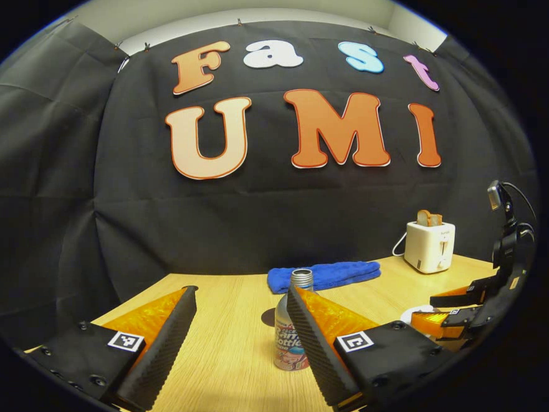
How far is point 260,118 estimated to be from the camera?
0.590m

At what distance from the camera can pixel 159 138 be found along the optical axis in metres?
0.569

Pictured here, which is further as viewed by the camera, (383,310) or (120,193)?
(120,193)

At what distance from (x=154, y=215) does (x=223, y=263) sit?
0.300 metres

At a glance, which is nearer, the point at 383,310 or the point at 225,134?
the point at 383,310

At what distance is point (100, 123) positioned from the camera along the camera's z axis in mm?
524

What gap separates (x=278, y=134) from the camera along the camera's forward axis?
59.6 cm

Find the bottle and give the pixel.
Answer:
(289, 328)

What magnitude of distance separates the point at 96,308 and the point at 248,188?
0.761 meters

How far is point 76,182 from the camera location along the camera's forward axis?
0.428 meters

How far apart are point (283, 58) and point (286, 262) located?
0.885 metres

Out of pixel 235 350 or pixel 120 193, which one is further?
pixel 120 193

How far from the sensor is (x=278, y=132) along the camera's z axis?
0.596 m

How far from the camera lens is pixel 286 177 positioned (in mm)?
608

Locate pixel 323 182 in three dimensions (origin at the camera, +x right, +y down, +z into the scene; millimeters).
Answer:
(157, -82, 623)

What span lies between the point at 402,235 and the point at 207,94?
3.138 ft

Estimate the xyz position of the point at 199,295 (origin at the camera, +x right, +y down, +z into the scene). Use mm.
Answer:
(-198, 286, 472)

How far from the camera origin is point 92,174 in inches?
19.89
